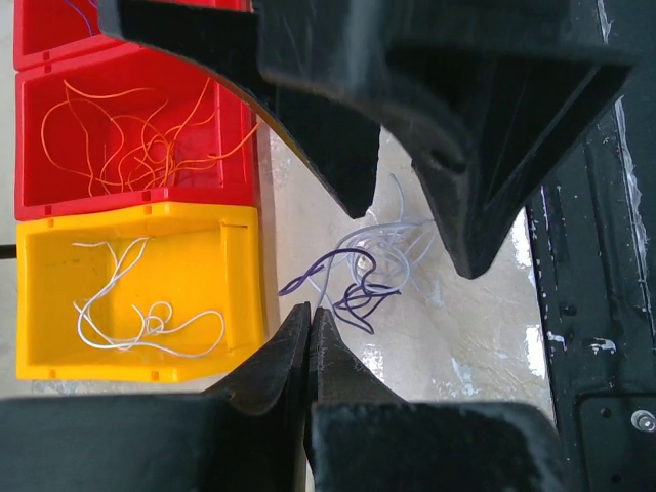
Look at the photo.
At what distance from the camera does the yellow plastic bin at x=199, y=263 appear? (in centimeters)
about 34.7 centimeters
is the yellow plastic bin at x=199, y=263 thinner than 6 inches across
yes
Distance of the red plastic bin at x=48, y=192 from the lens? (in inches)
about 12.6 inches
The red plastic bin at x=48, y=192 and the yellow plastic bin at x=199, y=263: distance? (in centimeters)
about 13.1 centimeters
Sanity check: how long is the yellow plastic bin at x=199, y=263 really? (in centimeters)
about 18.4 centimeters
